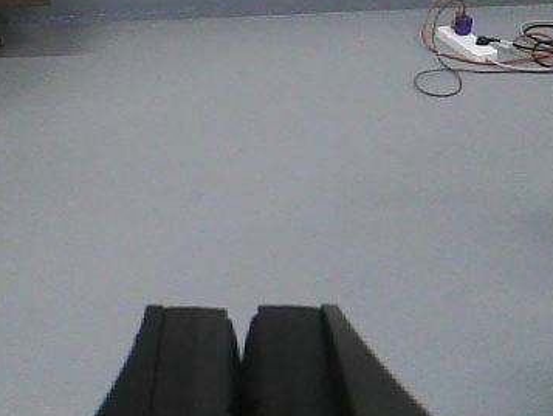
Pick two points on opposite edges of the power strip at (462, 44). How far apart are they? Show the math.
Physical span ≈ 20.0 cm
Endpoints: (436, 34), (497, 58)
Span in pixels = √((497 - 436)² + (58 - 34)²) = 66 px
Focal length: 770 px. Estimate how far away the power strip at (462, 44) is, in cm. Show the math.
Distance from the camera = focal length · physical span / span in pixels = 770 · 20.0 / 66 = 233.3 cm
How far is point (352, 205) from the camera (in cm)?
168.0
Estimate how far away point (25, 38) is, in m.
2.36
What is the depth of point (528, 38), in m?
2.41
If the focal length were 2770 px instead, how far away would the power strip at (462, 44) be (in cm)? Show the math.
Distance from the camera = focal length · physical span / span in pixels = 2770 · 20.0 / 66 = 839.4 cm
